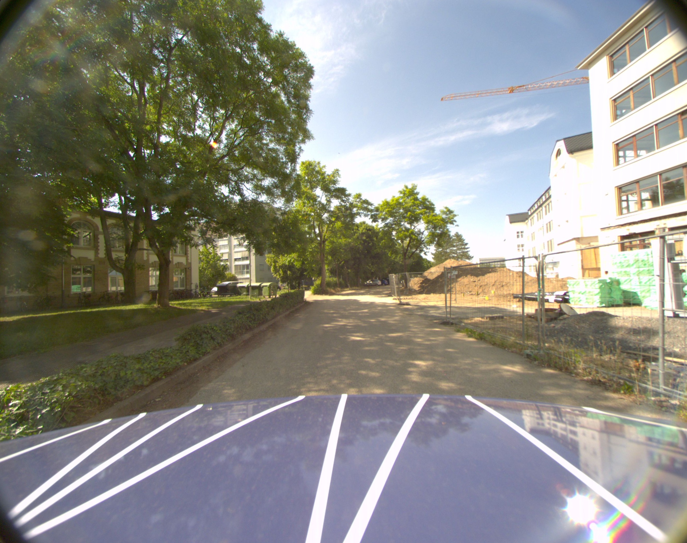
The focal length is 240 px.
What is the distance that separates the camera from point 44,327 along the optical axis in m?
8.78

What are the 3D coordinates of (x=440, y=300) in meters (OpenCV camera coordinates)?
(7.13, 1.92, 17.95)

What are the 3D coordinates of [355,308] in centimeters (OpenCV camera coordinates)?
(61, 206, 1436)

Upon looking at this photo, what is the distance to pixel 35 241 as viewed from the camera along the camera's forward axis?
29.8 ft

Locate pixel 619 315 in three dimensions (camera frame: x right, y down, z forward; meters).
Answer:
(11.38, 1.69, 10.00)

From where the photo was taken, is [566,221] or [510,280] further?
[566,221]

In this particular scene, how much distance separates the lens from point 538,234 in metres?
59.2

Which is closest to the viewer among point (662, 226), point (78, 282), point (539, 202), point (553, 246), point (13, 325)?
point (13, 325)

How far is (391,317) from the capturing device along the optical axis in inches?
433

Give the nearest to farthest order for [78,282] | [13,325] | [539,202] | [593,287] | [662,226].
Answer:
[13,325] < [593,287] < [662,226] < [78,282] < [539,202]

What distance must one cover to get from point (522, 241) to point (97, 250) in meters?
88.1

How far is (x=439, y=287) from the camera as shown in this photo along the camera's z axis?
23.5m

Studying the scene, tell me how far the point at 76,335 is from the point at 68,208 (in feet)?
15.5

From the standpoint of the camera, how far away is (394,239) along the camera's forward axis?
26476 millimetres

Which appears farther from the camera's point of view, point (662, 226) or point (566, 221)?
point (566, 221)

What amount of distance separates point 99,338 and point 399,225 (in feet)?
77.2

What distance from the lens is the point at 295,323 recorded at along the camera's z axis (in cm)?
971

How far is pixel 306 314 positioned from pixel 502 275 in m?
17.3

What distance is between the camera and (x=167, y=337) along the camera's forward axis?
6.91 metres

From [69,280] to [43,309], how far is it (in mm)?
2782

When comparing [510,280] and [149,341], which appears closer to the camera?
[149,341]

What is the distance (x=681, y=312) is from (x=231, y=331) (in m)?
11.6

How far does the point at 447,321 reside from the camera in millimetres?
8445
